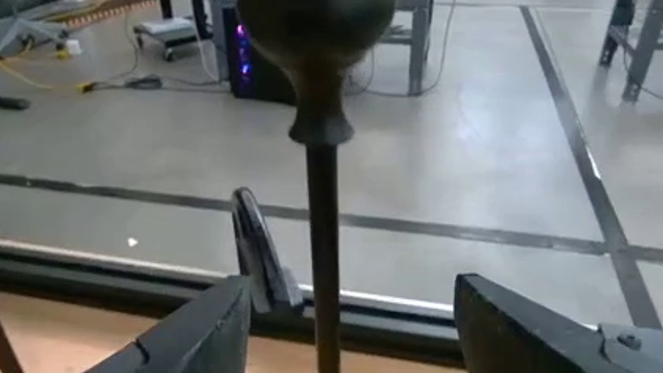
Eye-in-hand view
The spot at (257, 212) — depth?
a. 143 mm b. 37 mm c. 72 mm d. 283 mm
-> d. 283 mm
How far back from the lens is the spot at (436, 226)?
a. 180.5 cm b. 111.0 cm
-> a. 180.5 cm
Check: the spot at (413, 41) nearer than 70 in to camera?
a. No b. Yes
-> a. No
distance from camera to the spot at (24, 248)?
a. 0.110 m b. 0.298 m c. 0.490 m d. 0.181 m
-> b. 0.298 m
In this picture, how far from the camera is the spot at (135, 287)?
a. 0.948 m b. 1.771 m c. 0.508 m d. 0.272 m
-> d. 0.272 m
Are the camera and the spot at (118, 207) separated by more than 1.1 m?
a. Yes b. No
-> a. Yes
